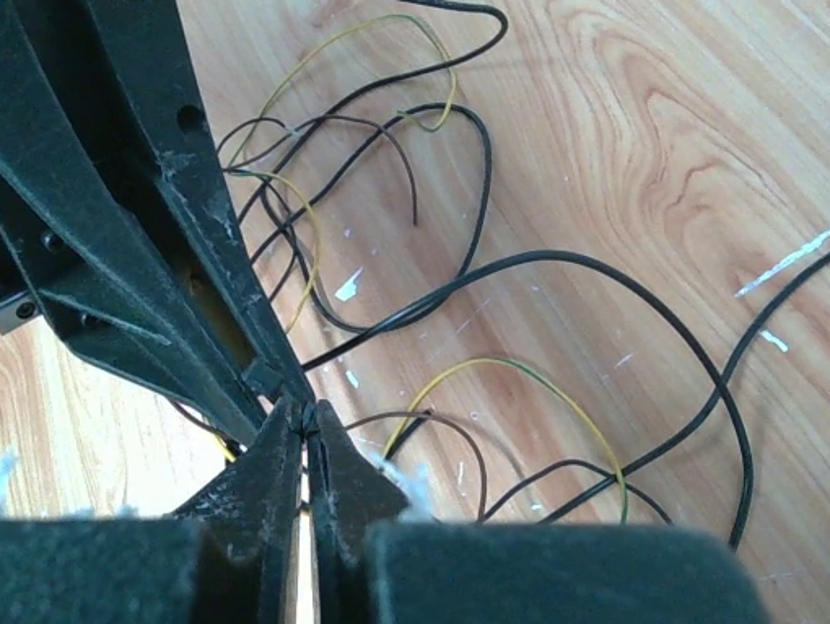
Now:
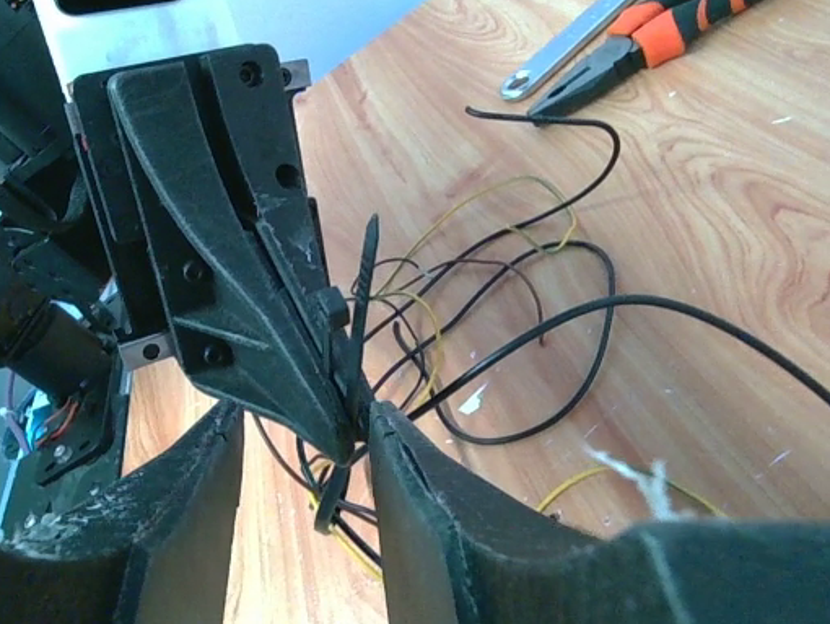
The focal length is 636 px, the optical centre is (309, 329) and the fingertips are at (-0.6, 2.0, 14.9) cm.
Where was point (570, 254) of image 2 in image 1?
[448, 122]
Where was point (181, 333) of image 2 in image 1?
[51, 304]
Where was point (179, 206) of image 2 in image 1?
[39, 195]
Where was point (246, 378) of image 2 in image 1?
[141, 350]
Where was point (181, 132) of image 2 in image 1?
[20, 92]
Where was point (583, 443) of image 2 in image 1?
[455, 339]
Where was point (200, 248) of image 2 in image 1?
[75, 245]
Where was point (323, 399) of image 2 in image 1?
[244, 407]
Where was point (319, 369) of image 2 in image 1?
[237, 376]
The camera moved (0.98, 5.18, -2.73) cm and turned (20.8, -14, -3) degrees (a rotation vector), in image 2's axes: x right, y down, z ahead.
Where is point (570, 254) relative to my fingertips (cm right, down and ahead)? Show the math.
Match in image 1: (448, 122)
Lens distortion: small
Without the rotation = (448, 122) rotated by (-20.8, 14, 3) degrees = (619, 365)
Parallax in y = 365 - 254 = 111 px
Pixels from centre = 365 - 329 = 36 px
Depth = (focal length * move down - pixels from centre * move ahead) / parallax = (636 * 5.18 - 36 * (-2.73)) / 111 = (3294.48 - (-98.28)) / 111 = 3392.76 / 111 = 30.6 cm
Right of the camera = (x - centre x) * depth / focal length = (570 - 309) * 30.6 / 636 = 12.6 cm
Down from the camera = (y - centre y) * depth / focal length = (254 - 329) * 30.6 / 636 = -3.6 cm
From the fingertips = (right, down, depth) - fingertips = (12.6, -3.6, 30.6) - (-0.6, 2.0, 14.9) = (13.2, -5.6, 15.7) cm
Between the fingers? no
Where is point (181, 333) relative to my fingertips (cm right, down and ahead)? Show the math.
Match in image 1: (51, 304)
Lens distortion: small
Without the rotation = (51, 304) rotated by (-20.8, 14, 3) degrees = (208, 528)
Parallax in y = 528 - 333 = 195 px
Pixels from centre = 528 - 329 = 199 px
Depth = (focal length * move down - pixels from centre * move ahead) / parallax = (636 * 5.18 - 199 * (-2.73)) / 195 = (3294.48 - (-543.27)) / 195 = 3837.75 / 195 = 19.7 cm
Right of the camera = (x - centre x) * depth / focal length = (181 - 309) * 19.7 / 636 = -4.0 cm
Down from the camera = (y - centre y) * depth / focal length = (333 - 329) * 19.7 / 636 = 0.1 cm
From the fingertips = (right, down, depth) - fingertips = (-4.0, 0.1, 19.7) - (-0.6, 2.0, 14.9) = (-3.4, -1.9, 4.8) cm
Between the fingers? no
